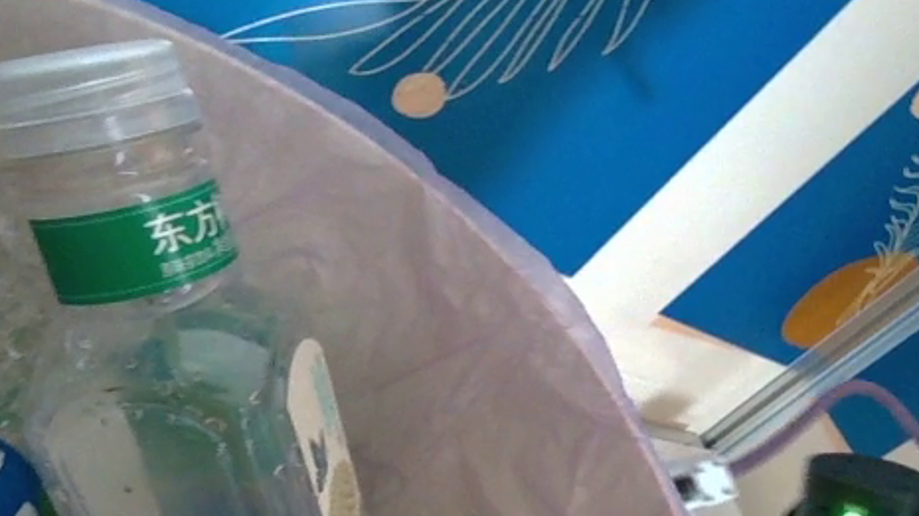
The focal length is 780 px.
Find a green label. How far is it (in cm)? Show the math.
Location: (145, 250)
Opposite edges: (127, 208), (146, 295)
Span in the image = √((146 − 127)² + (295 − 208)²) = 89 px
Real span ≈ 1.8 cm
Distance = focal length × real span / span in the image = 780 × 1.8 / 89 = 15.8 cm
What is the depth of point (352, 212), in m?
0.25
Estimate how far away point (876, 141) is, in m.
0.67
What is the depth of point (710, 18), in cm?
52.8
